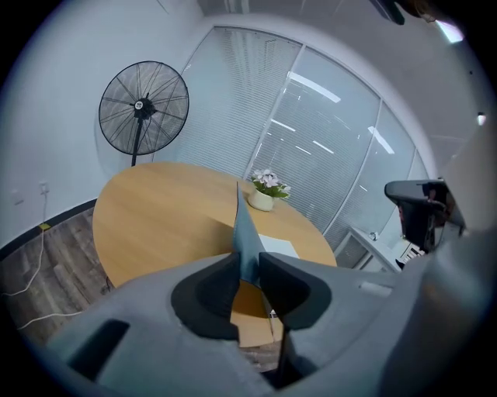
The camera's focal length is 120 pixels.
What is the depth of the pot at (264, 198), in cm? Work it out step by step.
Physical size ≈ 12.7 cm
Opposite edges: (249, 195), (273, 207)
Size in the image = √((273 - 249)² + (207 - 195)²) = 27 px
Distance from the camera = focal length · physical size / size in the image = 120 · 12.7 / 27 = 56.4 cm
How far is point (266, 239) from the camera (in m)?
0.33
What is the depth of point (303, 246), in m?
0.38
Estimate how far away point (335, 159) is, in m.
0.99
